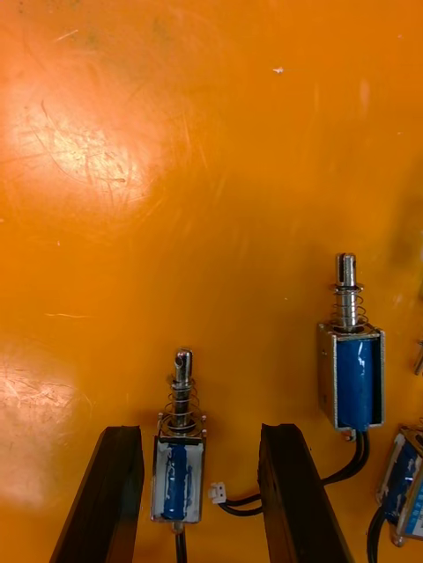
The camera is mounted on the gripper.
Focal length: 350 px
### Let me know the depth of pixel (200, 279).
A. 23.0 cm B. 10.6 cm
B

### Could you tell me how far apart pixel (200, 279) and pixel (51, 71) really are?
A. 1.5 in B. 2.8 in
B

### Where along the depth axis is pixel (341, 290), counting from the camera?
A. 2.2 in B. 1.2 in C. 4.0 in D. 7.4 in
C

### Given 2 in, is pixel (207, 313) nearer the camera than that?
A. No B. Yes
A

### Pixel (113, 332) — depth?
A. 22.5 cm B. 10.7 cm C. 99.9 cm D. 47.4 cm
B

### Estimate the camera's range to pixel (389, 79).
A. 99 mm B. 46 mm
A

